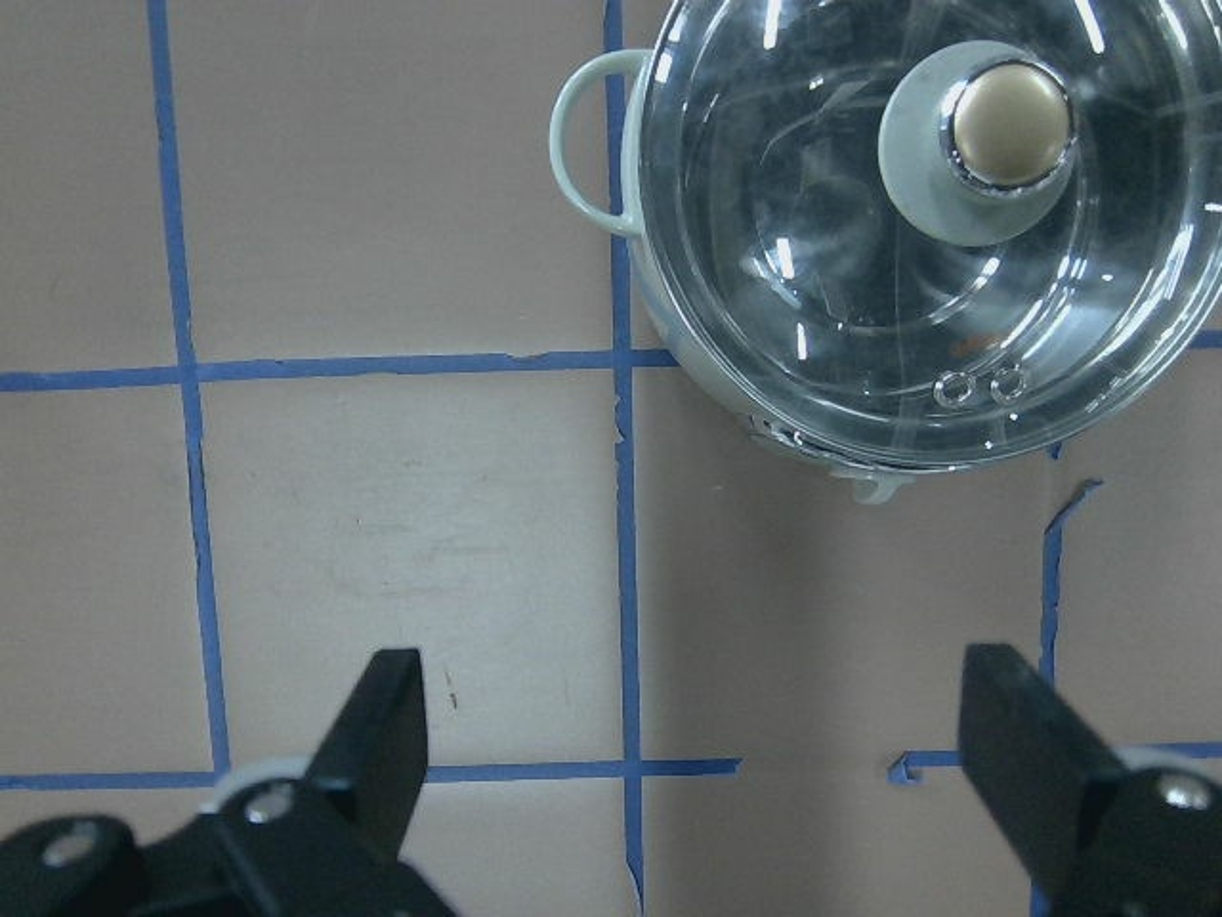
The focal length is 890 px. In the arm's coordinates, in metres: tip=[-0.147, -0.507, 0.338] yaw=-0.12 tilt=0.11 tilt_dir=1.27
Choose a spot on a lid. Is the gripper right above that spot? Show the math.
Lid: pixel (936, 218)
Spot straight below the gripper: (650, 466)
Offset right in the picture ≈ 0.096 m
Offset up in the picture ≈ 0.103 m
Picture right, in the arm's axes = (cos(yaw), sin(yaw)) = (cos(-0.12), sin(-0.12)) = (0.993, -0.120)
Picture up, in the arm's axes = (-sin(yaw), cos(yaw)) = (0.120, 0.993)
Move = offset right × picture right + offset up × picture up = 0.096 × (0.993, -0.120) + 0.103 × (0.120, 0.993) = (0.108, 0.091) m
Goal = tip + move = (-0.147, -0.507) + (0.108, 0.091) = (-0.039, -0.416) m
Length of the move = √(0.108² + 0.091²) = 0.141 m
Lined up (within 0.02 m)? 0.141 ≥ 0.02, so no
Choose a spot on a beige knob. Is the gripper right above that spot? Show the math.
Beige knob: pixel (1012, 123)
Spot straight below the gripper: (650, 466)
Offset right in the picture ≈ 0.112 m
Offset up in the picture ≈ 0.129 m
Picture right, in the arm's axes = (cos(yaw), sin(yaw)) = (cos(-0.12), sin(-0.12)) = (0.993, -0.120)
Picture up, in the arm's axes = (-sin(yaw), cos(yaw)) = (0.120, 0.993)
Move = offset right × picture right + offset up × picture up = 0.112 × (0.993, -0.120) + 0.129 × (0.120, 0.993) = (0.127, 0.115) m
Goal = tip + move = (-0.147, -0.507) + (0.127, 0.115) = (-0.020, -0.392) m
Length of the move = √(0.127² + 0.115²) = 0.171 m
Lined up (within 0.02 m)? 0.171 ≥ 0.02, so no
